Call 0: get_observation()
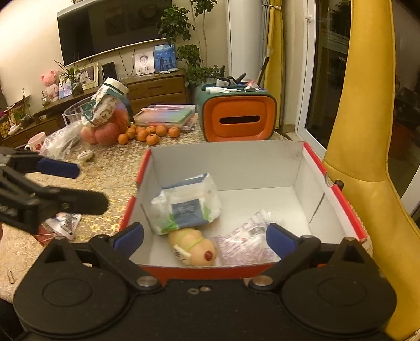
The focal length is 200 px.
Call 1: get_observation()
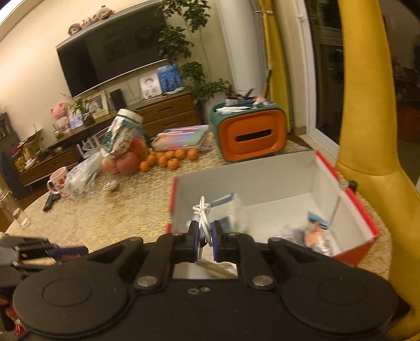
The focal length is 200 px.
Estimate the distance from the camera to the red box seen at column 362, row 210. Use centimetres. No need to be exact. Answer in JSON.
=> {"result_cm": 20}
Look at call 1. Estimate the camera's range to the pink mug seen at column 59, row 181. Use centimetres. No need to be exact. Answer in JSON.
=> {"result_cm": 59}
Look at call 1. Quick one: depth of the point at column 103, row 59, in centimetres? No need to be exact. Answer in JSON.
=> {"result_cm": 149}
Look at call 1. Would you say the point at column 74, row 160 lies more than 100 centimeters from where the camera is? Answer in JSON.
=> {"result": true}
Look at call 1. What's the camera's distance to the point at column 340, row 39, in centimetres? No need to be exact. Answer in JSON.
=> {"result_cm": 103}
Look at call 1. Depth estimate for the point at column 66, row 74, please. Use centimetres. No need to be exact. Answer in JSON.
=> {"result_cm": 147}
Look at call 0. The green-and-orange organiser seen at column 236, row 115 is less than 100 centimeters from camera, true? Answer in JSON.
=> {"result": true}
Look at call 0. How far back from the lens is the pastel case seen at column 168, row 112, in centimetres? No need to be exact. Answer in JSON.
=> {"result_cm": 60}
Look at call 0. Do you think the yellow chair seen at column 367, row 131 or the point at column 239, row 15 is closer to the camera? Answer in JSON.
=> {"result": "yellow chair seen at column 367, row 131"}
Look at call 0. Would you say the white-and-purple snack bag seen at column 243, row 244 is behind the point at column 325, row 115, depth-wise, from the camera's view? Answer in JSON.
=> {"result": false}
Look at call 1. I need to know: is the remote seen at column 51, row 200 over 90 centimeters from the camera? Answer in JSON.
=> {"result": false}
